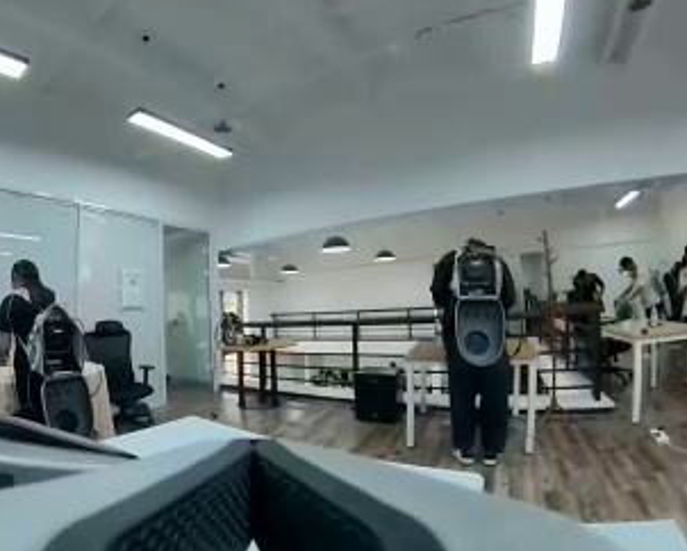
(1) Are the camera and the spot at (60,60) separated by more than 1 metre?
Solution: yes
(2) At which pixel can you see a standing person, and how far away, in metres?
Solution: (478,413), 2.3 metres
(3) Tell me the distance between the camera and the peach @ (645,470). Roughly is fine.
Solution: no peach visible
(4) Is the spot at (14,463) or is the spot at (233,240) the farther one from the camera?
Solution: the spot at (233,240)
